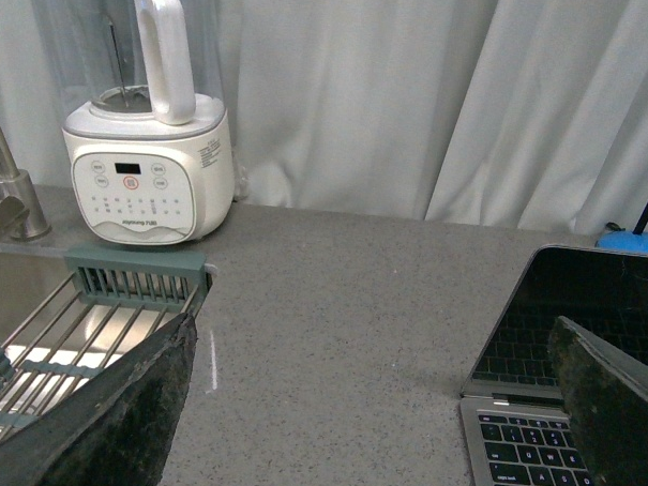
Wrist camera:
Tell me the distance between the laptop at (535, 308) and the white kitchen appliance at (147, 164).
About 45 cm
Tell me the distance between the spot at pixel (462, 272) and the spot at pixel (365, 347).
About 21 cm
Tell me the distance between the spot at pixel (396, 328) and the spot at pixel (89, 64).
About 55 cm
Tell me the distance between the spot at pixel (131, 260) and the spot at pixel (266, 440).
About 33 cm
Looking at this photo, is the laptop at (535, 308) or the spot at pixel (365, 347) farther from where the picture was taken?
The spot at pixel (365, 347)
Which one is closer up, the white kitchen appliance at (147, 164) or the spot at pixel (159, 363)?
The spot at pixel (159, 363)
